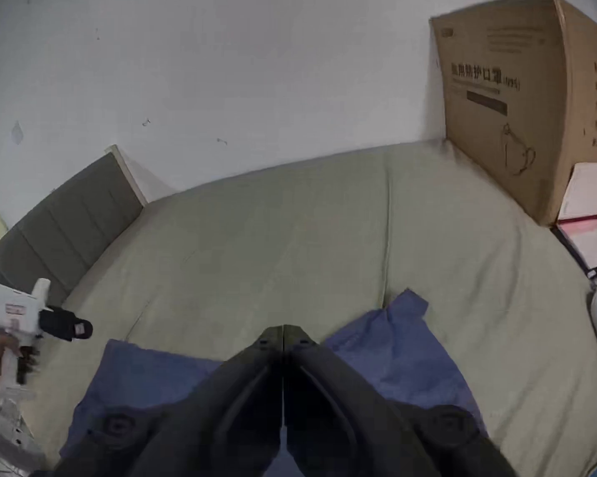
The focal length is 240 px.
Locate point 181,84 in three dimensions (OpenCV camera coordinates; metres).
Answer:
(-0.468, -0.633, 0.752)

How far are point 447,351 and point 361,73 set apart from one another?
0.87 metres

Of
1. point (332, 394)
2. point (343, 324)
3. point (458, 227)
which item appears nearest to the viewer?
point (332, 394)

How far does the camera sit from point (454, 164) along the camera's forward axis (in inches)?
24.62

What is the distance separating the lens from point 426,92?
0.71 meters

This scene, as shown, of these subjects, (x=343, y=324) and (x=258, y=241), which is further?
(x=258, y=241)

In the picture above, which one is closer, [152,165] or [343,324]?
[343,324]

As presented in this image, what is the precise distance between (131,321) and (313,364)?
0.55 m

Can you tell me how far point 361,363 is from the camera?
0.28 meters

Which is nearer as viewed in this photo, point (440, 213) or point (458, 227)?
point (458, 227)

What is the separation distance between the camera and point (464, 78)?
51.8 cm

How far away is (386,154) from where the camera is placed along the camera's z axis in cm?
78.3

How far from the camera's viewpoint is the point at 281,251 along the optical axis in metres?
0.51

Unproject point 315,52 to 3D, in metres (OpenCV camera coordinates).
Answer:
(0.075, -0.658, 0.670)

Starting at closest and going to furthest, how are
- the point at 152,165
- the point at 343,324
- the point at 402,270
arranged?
the point at 343,324
the point at 402,270
the point at 152,165

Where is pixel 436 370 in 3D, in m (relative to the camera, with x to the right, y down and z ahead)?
(0.178, 0.168, 0.240)

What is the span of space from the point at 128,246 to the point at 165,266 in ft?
1.14

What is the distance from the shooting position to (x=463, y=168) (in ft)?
1.95

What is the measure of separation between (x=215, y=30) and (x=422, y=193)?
90.6 cm

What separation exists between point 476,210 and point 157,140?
1234 mm

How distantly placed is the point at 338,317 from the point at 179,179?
1039 millimetres

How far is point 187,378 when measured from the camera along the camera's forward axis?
1.009 ft

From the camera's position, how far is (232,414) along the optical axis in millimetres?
54
